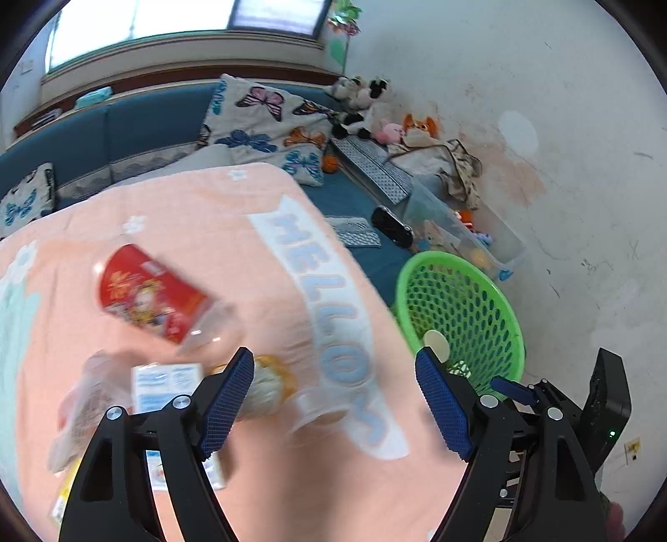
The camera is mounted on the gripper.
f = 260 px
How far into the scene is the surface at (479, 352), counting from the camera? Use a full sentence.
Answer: The estimated depth of the surface at (479, 352) from the camera is 0.436 metres.
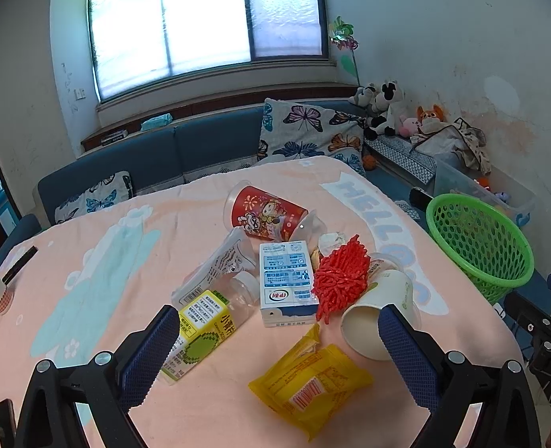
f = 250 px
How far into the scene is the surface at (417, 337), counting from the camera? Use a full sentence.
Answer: The estimated depth of the surface at (417, 337) from the camera is 0.074 metres.
